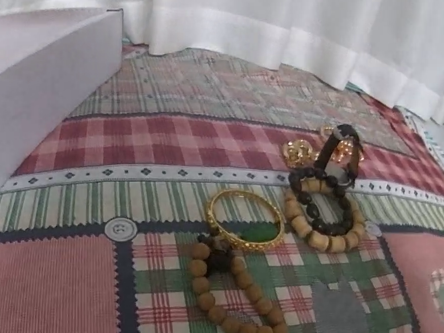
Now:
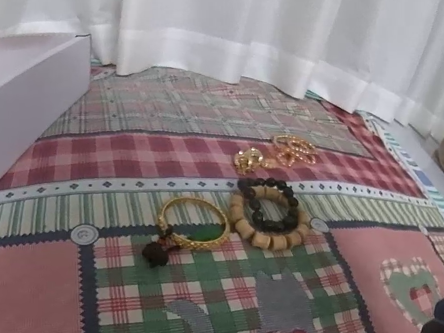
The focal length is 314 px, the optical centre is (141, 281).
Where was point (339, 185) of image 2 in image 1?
[388, 185]
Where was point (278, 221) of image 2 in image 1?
[332, 223]
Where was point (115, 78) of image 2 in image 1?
[148, 58]
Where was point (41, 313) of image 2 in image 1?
[70, 324]
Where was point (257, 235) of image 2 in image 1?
[315, 234]
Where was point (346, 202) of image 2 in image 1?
[395, 204]
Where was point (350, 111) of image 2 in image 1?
[390, 107]
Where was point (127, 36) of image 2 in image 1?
[161, 13]
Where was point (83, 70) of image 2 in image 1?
[114, 46]
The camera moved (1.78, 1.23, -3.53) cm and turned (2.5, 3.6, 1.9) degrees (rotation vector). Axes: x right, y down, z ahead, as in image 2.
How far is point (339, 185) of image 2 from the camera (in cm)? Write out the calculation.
Match in image 1: (388, 185)
Lens distortion: too large to triangulate
Depth: about 33.7 cm
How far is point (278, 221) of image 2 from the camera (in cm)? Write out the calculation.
Match in image 1: (332, 223)
Lens distortion: too large to triangulate
Depth: about 28.4 cm
